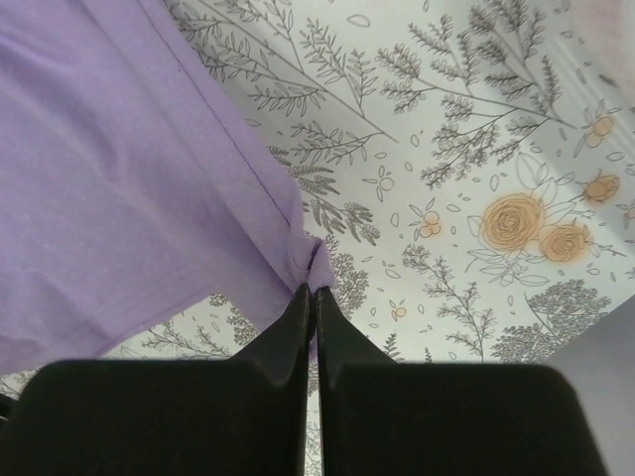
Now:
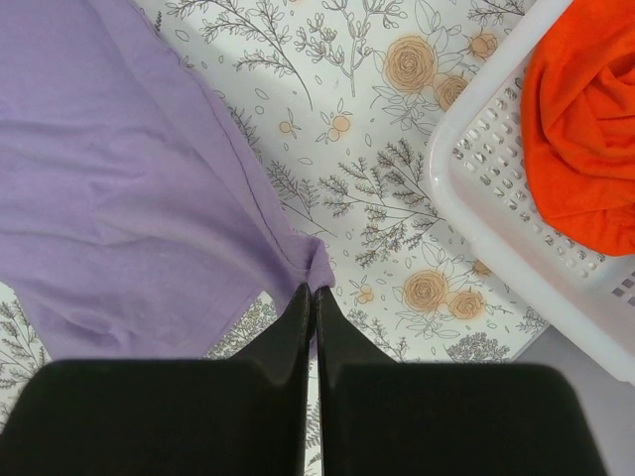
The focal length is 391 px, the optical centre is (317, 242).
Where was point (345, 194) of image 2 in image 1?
[415, 77]
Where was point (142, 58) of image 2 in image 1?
out of view
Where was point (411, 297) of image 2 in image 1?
[491, 231]
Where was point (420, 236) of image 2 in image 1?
[516, 144]
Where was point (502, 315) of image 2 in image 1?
[610, 258]
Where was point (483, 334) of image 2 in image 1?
[580, 282]
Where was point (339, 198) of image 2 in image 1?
[406, 83]
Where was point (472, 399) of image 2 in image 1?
on the gripper
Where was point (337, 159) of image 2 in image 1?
[408, 18]
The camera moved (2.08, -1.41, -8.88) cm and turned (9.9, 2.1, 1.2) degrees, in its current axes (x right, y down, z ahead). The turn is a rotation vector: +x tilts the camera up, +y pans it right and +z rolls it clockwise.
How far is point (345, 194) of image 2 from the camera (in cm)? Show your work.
In image 1: (415, 77)
Lens distortion: small
Without the rotation = (415, 77) rotated by (-9.9, -2.1, -1.2) degrees = (392, 151)
Shift in x = 392 - 345 = 47 px
Pixels from centre = 392 - 317 = 75 px
Depth = (focal length · move right - pixels from centre · move ahead) / shift = (391 · 2.08 - 75 · (-8.88)) / 47 = (813.28 - (-666)) / 47 = 1479.28 / 47 = 31.5 cm
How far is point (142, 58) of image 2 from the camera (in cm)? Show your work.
In image 1: out of view, so can't triangulate
Estimated depth ≈ 27.1 cm
